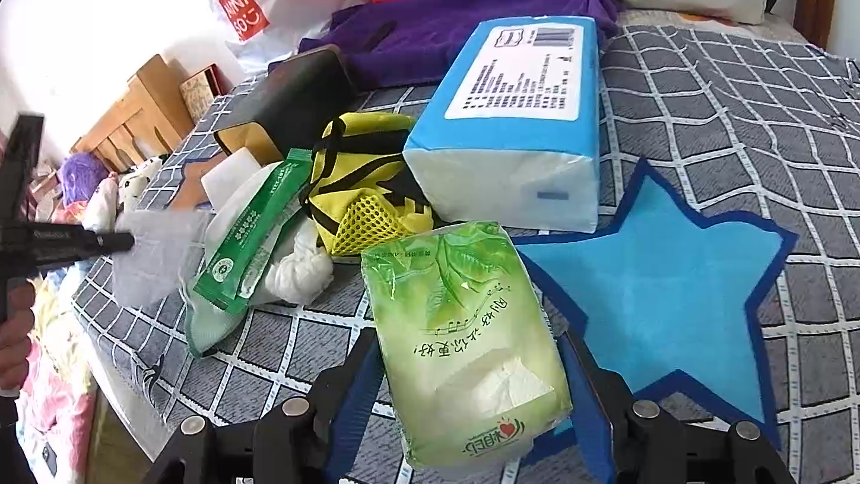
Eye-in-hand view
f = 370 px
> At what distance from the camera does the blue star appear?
14.9 centimetres
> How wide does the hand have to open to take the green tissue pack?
5.0 centimetres
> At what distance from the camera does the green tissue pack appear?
10.1 centimetres
